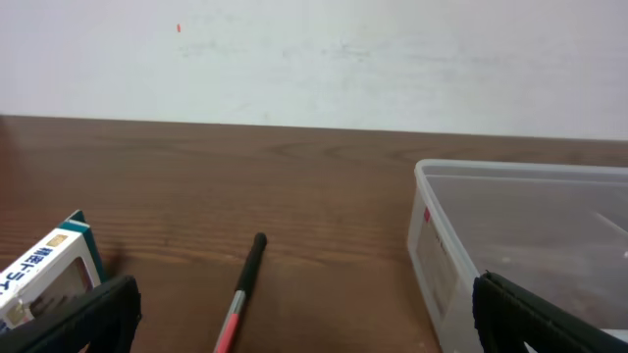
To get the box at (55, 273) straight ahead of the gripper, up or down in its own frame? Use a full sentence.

In the end effector's frame, the vertical direction toward the box at (55, 273) is down.

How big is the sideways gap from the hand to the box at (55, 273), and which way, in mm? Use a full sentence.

The left/right displacement of the box at (55, 273) relative to the tool tip is 177mm left.

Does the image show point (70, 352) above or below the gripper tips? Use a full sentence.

Point (70, 352) appears below the gripper tips in the image.

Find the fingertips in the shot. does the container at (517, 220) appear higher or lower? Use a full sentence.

In the shot, the container at (517, 220) appears higher than the fingertips.

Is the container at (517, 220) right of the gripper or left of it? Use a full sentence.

Relative to the gripper, the container at (517, 220) is on the right.

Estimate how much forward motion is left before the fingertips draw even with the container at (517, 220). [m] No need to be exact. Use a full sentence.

To be level with the container at (517, 220), the gripper must still advance 0.23m.

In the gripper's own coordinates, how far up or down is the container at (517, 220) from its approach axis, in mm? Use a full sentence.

The TCP, moving up or down in the gripper frame to center on the container at (517, 220), needs to go 131mm down.

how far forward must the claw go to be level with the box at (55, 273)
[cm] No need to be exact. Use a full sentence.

Along the tool axis, the box at (55, 273) sits beyond the tool tip by 9cm.

